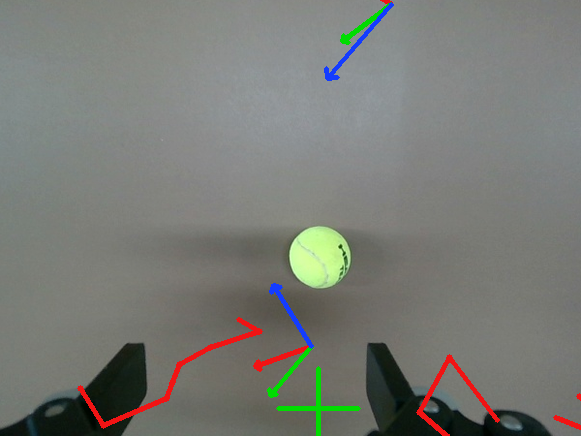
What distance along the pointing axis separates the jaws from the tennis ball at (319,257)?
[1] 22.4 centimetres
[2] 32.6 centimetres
1
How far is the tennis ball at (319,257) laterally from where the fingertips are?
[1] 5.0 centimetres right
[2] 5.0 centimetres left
1
